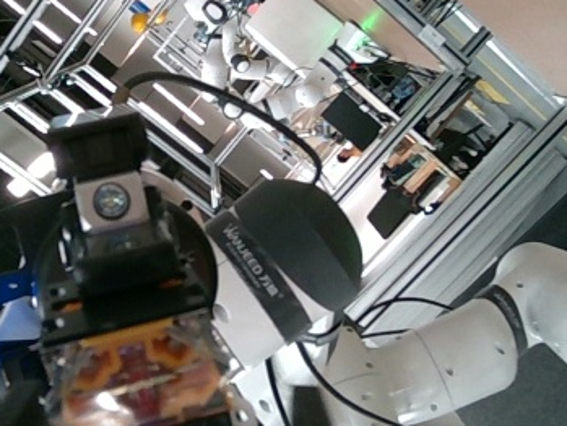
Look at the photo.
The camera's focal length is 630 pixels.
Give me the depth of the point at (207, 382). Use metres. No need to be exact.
Around 0.17 m.

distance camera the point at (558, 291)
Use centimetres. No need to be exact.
Somewhere near 78 cm.

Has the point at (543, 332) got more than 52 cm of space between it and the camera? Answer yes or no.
yes

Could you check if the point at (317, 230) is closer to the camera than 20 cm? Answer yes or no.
no

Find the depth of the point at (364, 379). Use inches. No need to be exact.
About 29 in from the camera.

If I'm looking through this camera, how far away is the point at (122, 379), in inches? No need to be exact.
The point at (122, 379) sits about 6 in away.

